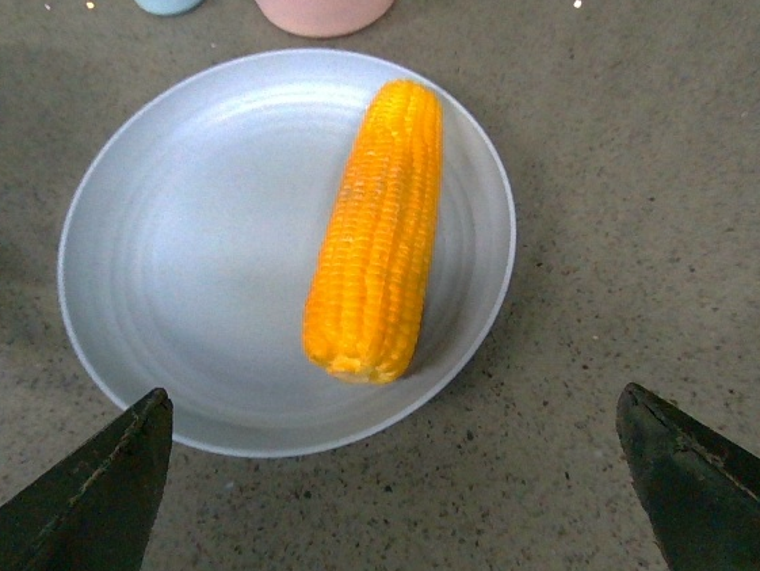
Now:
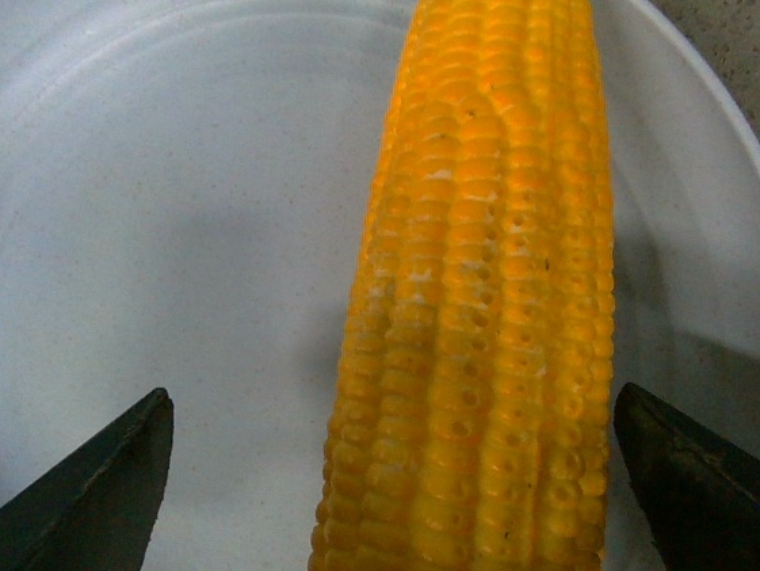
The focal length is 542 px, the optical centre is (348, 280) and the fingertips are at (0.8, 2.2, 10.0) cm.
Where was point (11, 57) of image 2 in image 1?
[184, 115]
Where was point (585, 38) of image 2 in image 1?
[432, 116]
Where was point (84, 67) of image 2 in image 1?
[215, 122]
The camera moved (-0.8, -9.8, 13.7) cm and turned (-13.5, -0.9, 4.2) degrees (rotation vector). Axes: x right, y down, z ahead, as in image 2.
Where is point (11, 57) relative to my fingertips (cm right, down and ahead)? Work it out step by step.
Match in image 1: (184, 115)
Lens distortion: small
Without the rotation = (184, 115) rotated by (13.5, 0.9, -4.2) degrees = (159, -23)
Shift in x = 159 - 11 = 148 px
Pixels from centre = 159 - 348 = -189 px
Depth = (focal length × move right - pixels from centre × move ahead) / shift = (542 × (-0.8) - (-189) × 13.7) / 148 = (-433.6 - (-2589.3)) / 148 = 2155.7 / 148 = 14.6 cm
Right of the camera ≈ -9.2 cm
Down from the camera ≈ -6.1 cm
From the fingertips = (right, down, depth) - fingertips = (-9.2, -6.1, 14.6) - (0.8, 2.2, 10.0) = (-10.0, -8.3, 4.6) cm
Would the fingertips close on that exact spot? no
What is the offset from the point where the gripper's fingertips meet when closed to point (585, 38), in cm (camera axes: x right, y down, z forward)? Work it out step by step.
Match in image 1: (432, 116)
Lens distortion: small
Without the rotation = (432, 116) rotated by (13.5, 0.9, -4.2) degrees = (432, -45)
Shift in x = 432 - 585 = -153 px
Pixels from centre = 432 - 348 = 84 px
Depth = (focal length × move right - pixels from centre × move ahead) / shift = (542 × (-0.8) - 84 × 13.7) / (-153) = (-433.6 - 1150.8) / (-153) = -1584.4 / (-153) = 10.4 cm
Right of the camera = (x - centre x) × depth / focal length = (585 - 348) × 10.4 / 542 = 4.5 cm
Down from the camera = (y - centre y) × depth / focal length = (38 - 280) × 10.4 / 542 = -4.6 cm
From the fingertips = (right, down, depth) - fingertips = (4.5, -4.6, 10.4) - (0.8, 2.2, 10.0) = (3.7, -6.8, 0.4) cm
Would the fingertips close on that exact spot? no
